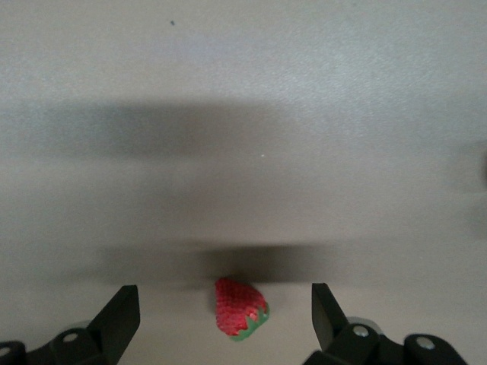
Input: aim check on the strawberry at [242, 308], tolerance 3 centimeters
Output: yep
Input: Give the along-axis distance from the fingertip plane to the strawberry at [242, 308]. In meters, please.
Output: 0.011 meters
